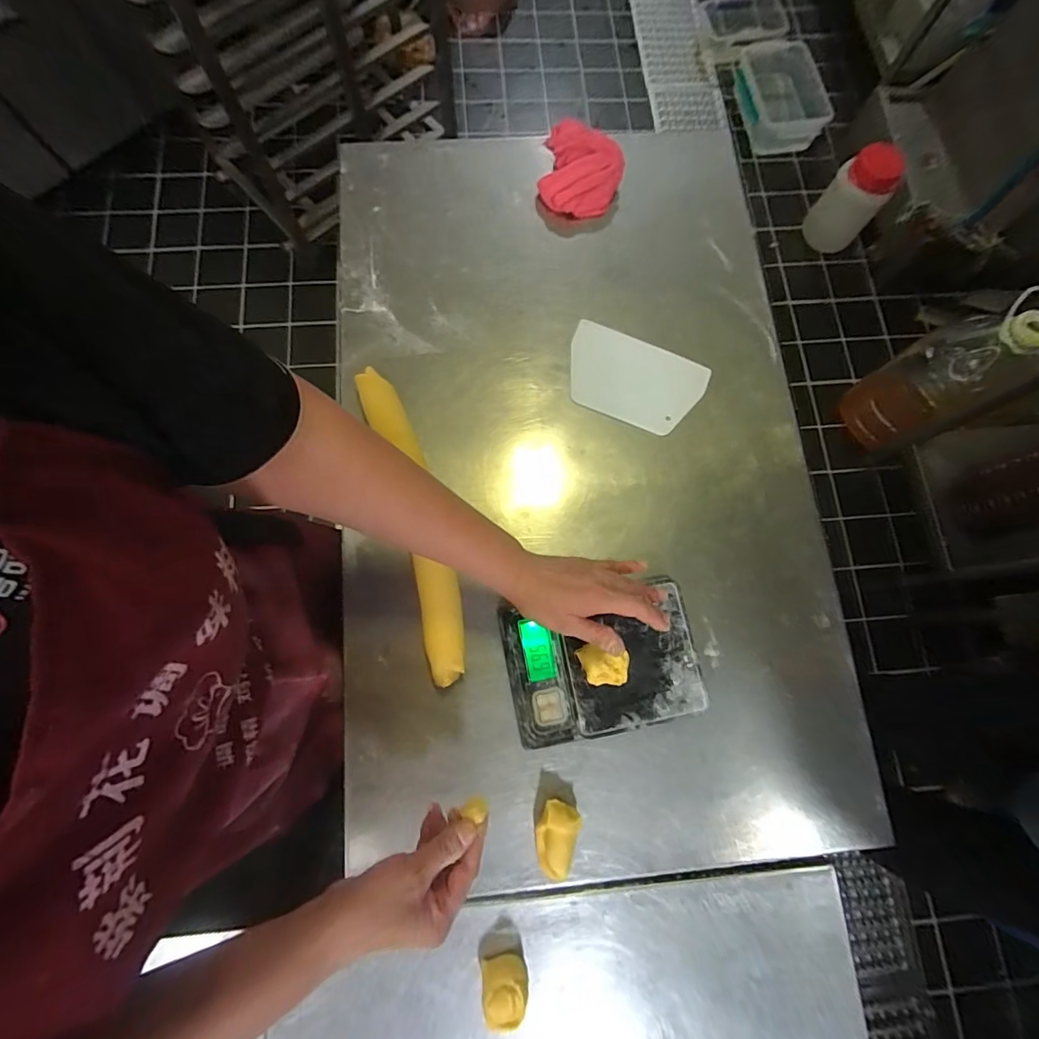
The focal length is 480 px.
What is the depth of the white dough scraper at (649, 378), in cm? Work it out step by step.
Edge pixels: (570, 343), (703, 396)
True size: about 19.0 cm
Size in the image = sqrt((703 - 570)^2 + (396 - 343)^2) = 143 px
Depth = focal length * true size / size in the image = 480 * 19.0 / 143 = 63.8 cm
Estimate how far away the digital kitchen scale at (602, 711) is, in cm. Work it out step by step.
Edge pixels: (508, 682), (695, 648)
True size: about 21.2 cm
Size in the image = sqrt((695 - 508)^2 + (682 - 648)^2) = 190 px
Depth = focal length * true size / size in the image = 480 * 21.2 / 190 = 53.6 cm
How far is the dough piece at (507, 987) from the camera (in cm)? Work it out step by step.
Edge pixels: (504, 951), (507, 1033)
True size: about 7.8 cm
Size in the image = sqrt((507 - 504)^2 + (1033 - 951)^2) = 82 px
Depth = focal length * true size / size in the image = 480 * 7.8 / 82 = 45.7 cm
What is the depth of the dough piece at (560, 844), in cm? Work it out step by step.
Edge pixels: (566, 802), (546, 877)
True size: about 8.1 cm
Size in the image = sqrt((566 - 546)^2 + (877 - 802)^2) = 78 px
Depth = focal length * true size / size in the image = 480 * 8.1 / 78 = 49.8 cm
